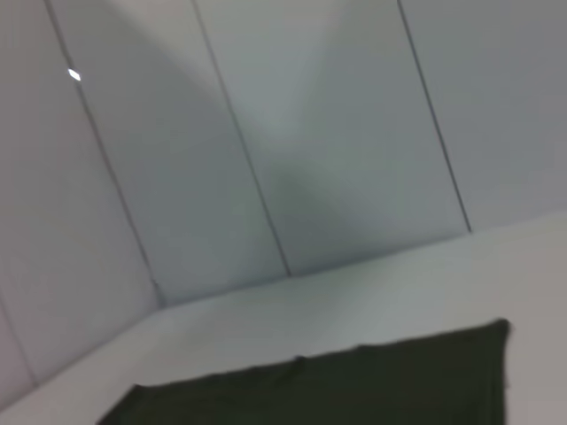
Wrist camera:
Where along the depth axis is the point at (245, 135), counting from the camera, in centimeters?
roughly 114.3 cm

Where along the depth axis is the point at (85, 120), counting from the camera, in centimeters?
roughly 130.0 cm

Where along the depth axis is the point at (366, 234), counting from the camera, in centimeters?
roughly 108.5 cm

